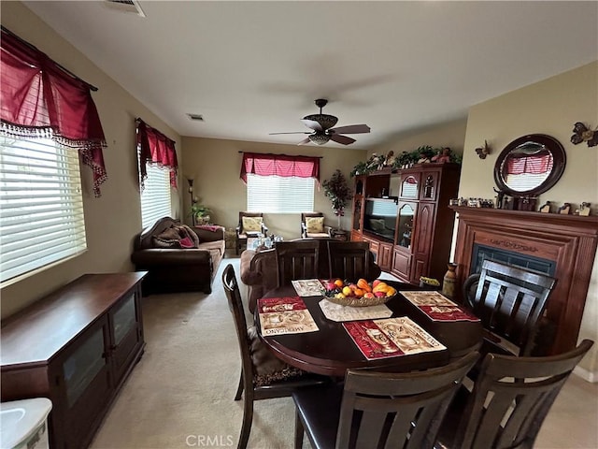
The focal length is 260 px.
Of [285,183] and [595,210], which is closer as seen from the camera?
[595,210]

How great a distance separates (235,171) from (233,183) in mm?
293

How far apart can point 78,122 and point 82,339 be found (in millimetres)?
1639

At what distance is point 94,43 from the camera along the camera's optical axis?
2.06 meters

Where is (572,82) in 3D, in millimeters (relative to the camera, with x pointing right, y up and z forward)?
(2404, 1245, 2262)

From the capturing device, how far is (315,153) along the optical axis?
6.46m

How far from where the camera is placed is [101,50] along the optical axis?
2.16m

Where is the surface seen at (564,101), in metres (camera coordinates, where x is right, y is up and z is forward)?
(2.39, 1.11, 2.31)

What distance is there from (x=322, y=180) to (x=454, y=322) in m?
5.39

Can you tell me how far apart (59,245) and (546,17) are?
374 centimetres

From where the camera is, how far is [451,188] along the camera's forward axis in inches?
148

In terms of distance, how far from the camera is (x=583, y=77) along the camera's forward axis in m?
2.19

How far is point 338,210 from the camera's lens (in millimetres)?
6648

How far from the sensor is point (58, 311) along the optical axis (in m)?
1.59

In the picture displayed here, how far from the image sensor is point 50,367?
1180 mm

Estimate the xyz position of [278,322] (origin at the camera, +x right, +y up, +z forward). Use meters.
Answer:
(-0.11, -0.54, 1.43)

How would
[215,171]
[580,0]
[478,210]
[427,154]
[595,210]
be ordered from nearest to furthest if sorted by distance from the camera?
[580,0], [595,210], [478,210], [427,154], [215,171]

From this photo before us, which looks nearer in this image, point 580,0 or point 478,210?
point 580,0

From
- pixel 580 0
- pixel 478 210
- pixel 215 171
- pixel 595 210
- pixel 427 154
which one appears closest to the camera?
pixel 580 0

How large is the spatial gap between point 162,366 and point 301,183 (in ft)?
16.5

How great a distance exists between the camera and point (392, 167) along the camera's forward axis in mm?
4617

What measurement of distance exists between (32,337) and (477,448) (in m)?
2.12

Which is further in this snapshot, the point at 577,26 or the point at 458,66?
the point at 458,66
